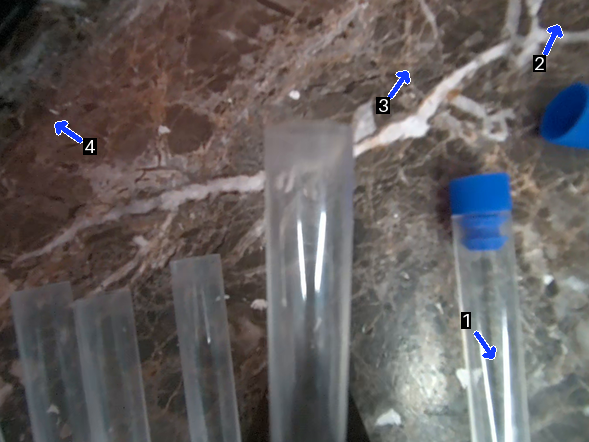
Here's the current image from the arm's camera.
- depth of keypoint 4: 10.6 cm
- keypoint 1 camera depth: 9.2 cm
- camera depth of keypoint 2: 9.4 cm
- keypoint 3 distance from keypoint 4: 12.1 cm
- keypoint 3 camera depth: 9.7 cm
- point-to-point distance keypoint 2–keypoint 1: 10.1 cm
